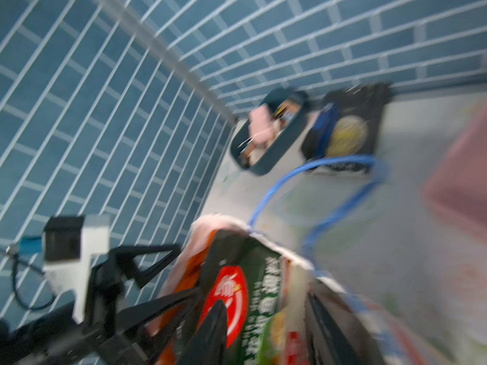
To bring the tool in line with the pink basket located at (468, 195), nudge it right.
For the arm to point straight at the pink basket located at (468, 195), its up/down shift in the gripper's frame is 6 cm down.
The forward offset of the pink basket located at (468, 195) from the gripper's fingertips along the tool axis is 23 cm.
